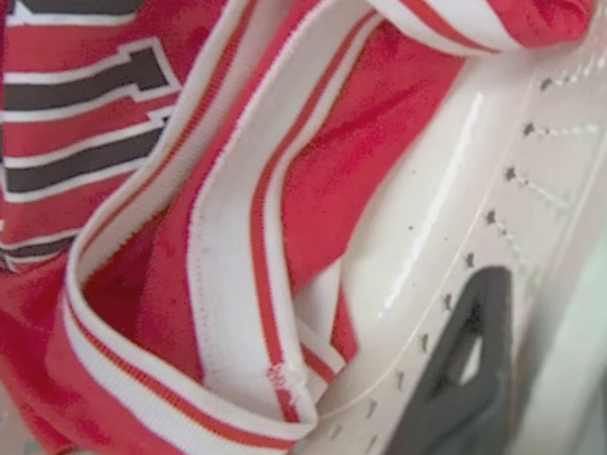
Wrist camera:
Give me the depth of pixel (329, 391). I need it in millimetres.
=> 236 millimetres
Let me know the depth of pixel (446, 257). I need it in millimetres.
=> 233 millimetres
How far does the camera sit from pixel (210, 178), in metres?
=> 0.213 metres
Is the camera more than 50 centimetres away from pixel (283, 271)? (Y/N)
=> N
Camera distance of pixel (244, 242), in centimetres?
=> 22.0 centimetres
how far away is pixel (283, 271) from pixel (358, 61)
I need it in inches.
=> 2.5 inches
